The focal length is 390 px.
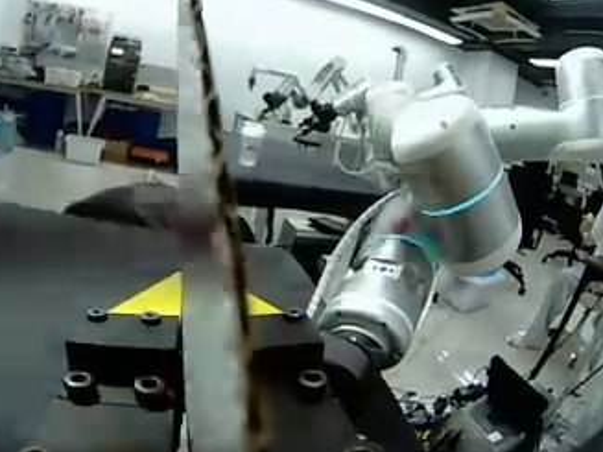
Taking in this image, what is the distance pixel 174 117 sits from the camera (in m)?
4.188

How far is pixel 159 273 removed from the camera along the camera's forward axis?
563 mm

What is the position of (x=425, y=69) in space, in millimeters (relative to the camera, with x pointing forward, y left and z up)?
(5505, -2023, 2257)

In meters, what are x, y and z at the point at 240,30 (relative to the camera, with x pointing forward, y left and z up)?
(4.376, 0.691, 2.424)

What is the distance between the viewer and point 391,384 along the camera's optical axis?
1.647 meters

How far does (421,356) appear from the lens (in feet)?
6.246

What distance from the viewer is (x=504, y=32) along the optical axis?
4888 mm

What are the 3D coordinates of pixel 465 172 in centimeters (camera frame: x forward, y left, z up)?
(36.9, -16.8, 4.4)

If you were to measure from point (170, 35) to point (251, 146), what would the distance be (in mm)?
3553

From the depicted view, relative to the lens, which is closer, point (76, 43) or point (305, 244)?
point (305, 244)

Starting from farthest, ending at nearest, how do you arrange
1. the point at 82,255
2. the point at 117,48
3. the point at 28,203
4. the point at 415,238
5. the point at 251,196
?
the point at 117,48, the point at 28,203, the point at 251,196, the point at 82,255, the point at 415,238

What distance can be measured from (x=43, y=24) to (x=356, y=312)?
506.3 centimetres

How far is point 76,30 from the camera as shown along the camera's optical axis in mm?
3669

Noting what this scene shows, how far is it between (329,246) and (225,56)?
3244mm

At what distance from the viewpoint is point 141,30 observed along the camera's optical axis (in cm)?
396.5

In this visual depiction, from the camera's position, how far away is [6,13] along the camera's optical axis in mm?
3238

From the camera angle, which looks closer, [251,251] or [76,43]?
[251,251]

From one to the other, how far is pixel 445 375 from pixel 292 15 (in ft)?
14.765

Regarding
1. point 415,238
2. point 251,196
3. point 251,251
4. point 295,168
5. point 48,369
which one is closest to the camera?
point 48,369

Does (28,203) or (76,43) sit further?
(76,43)

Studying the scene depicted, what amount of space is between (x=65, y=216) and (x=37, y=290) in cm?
26.7

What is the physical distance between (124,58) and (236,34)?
148.0cm

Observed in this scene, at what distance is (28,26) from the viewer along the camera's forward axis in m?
3.417
